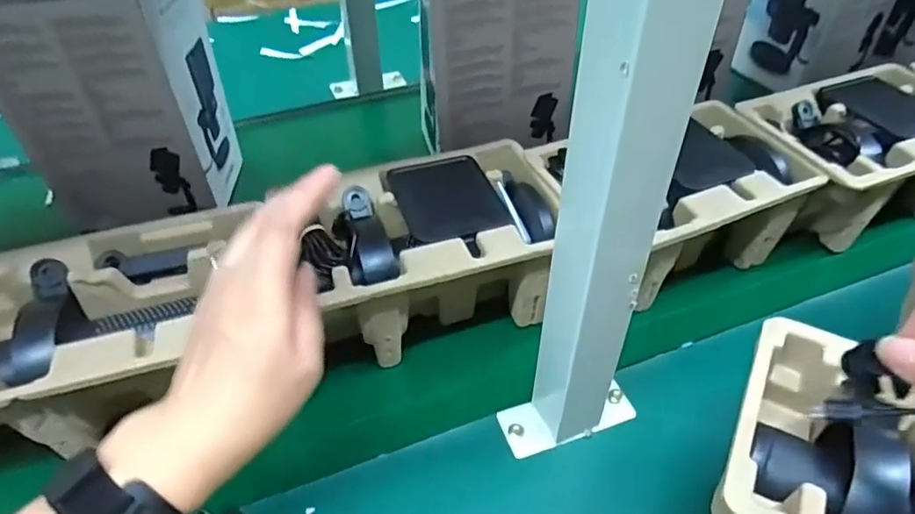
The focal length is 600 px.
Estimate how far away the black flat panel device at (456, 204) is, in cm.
48.8
